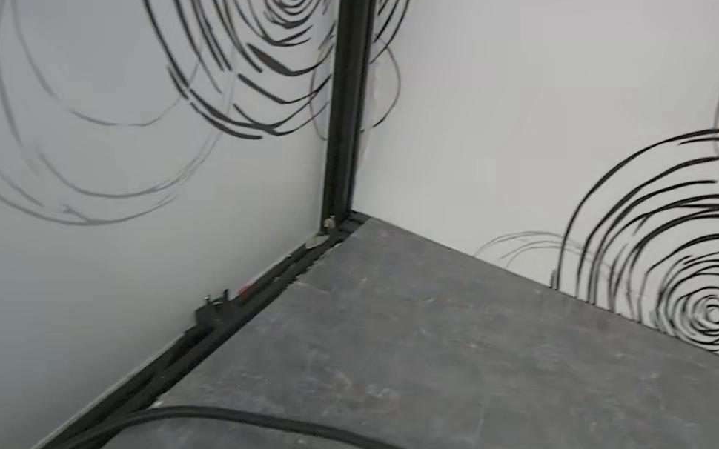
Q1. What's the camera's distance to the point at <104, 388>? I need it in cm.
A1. Around 39.3 centimeters.

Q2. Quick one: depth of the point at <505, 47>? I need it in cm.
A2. Around 51.3 centimeters.

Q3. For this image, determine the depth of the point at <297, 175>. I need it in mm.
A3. Around 554 millimeters.

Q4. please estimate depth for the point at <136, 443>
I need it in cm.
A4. Around 30.9 centimeters.

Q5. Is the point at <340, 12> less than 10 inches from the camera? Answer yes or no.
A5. No.

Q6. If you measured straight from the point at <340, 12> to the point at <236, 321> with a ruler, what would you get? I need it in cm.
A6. Around 31.3 centimeters.

